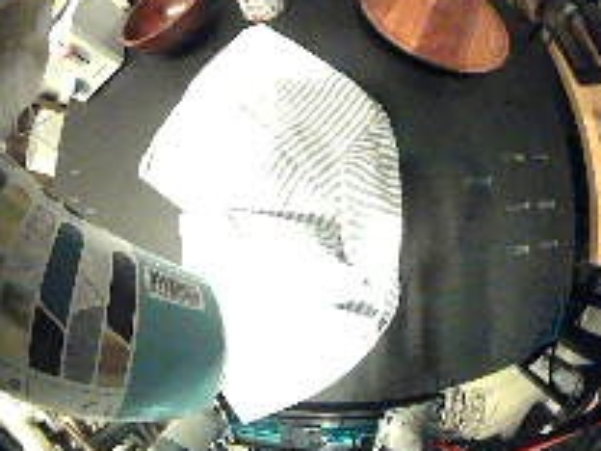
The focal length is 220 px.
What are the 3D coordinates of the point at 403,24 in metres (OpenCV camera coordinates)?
(0.148, -0.277, 0.204)

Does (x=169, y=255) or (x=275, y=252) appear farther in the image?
(x=169, y=255)

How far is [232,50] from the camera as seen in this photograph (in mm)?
262

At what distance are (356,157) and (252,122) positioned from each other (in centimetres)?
14.5

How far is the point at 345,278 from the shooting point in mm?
228

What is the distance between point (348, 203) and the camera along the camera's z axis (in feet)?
0.603

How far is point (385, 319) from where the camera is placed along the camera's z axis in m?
0.240

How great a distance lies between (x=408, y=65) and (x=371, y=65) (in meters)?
0.060

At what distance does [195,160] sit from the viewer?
286 mm

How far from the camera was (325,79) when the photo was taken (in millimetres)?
251

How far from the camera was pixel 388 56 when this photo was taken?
0.815 ft

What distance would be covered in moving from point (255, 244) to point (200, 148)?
0.159 m

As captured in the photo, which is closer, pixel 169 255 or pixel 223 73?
pixel 223 73

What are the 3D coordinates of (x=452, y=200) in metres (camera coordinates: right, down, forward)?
(0.201, -0.026, 0.250)

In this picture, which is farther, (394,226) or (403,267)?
(403,267)

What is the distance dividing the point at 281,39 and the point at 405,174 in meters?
0.280

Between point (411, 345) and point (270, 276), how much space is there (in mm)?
219

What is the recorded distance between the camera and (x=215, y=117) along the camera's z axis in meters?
0.276

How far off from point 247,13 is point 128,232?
43.4 centimetres

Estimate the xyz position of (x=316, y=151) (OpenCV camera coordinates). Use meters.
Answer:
(0.020, -0.090, 0.254)

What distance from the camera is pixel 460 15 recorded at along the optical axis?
0.605 feet
